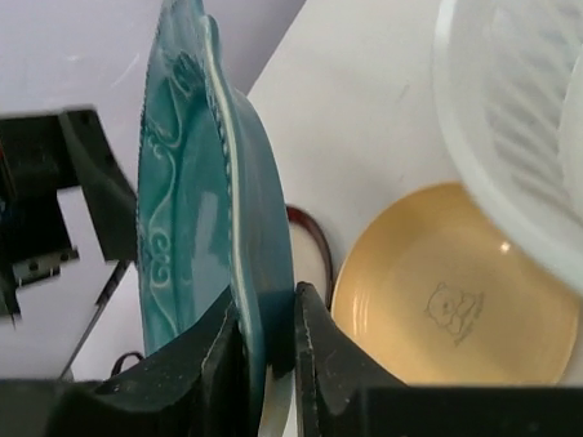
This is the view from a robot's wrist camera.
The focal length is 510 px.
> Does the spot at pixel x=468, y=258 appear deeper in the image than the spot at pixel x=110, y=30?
no
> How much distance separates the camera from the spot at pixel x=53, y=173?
307 millimetres
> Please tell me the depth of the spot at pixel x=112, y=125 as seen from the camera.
695 millimetres
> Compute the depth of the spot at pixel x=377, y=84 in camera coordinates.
538 millimetres
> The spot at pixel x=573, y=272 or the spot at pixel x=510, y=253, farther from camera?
the spot at pixel x=510, y=253
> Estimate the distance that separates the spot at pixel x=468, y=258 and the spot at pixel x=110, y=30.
515 millimetres
